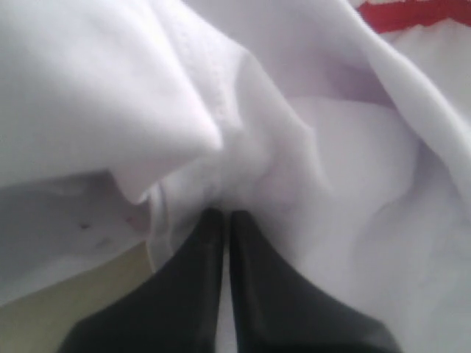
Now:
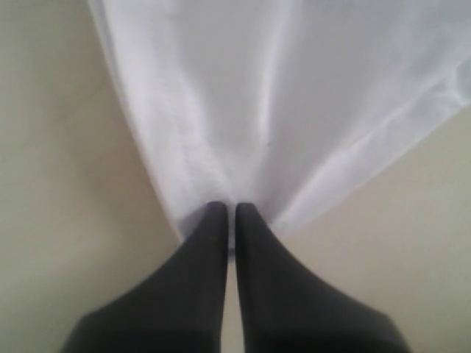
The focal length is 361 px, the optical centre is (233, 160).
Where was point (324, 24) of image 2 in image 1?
out of view
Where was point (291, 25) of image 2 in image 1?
out of view
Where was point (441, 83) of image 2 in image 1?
out of view
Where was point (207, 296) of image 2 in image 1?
on the gripper
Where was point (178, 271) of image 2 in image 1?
on the gripper
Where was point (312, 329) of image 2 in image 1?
on the gripper
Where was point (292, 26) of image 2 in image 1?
out of view
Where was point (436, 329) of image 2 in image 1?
out of view
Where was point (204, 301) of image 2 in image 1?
on the gripper
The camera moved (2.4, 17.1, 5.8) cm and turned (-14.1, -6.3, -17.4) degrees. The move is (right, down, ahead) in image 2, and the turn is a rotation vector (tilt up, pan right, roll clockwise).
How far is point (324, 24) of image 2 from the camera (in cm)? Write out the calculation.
In image 1: out of view, so can't triangulate
Depth by eye ≈ 12.6 cm
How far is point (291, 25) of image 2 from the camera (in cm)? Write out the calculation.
In image 1: out of view, so can't triangulate
Depth by eye ≈ 12.2 cm
